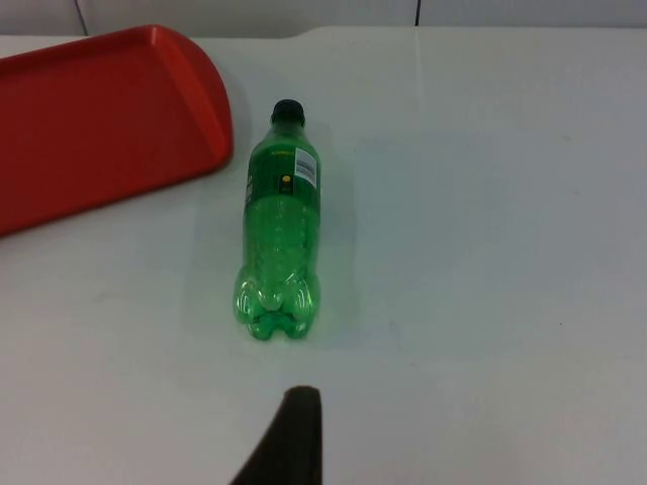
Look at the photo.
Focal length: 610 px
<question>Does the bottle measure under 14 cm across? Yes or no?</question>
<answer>yes</answer>
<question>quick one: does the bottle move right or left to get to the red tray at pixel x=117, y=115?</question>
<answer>left</answer>
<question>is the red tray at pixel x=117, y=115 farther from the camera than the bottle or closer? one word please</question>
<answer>farther</answer>
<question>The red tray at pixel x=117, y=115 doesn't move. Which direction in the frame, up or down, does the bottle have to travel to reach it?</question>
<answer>up</answer>
